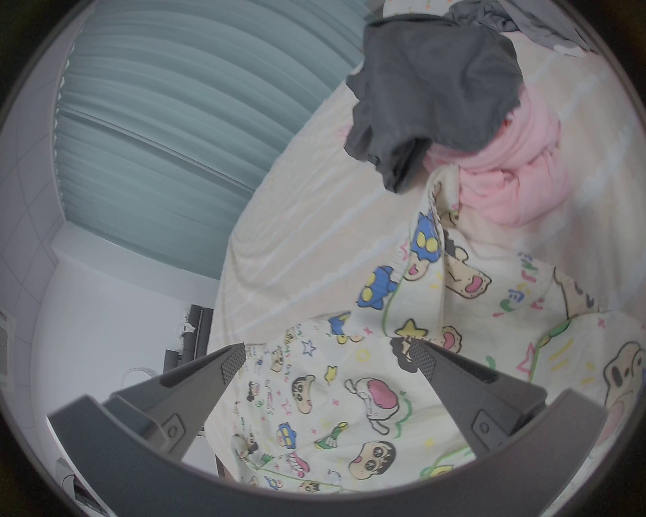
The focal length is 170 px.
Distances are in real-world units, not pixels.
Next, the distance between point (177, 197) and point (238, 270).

1.27 m.

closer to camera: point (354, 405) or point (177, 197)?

Point (354, 405).

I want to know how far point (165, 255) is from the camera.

1.76 m.

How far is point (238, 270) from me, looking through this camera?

0.68 m.

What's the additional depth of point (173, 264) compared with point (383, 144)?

1.80 m.

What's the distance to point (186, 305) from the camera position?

1.88 m.

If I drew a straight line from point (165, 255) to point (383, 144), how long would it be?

2.64 m.

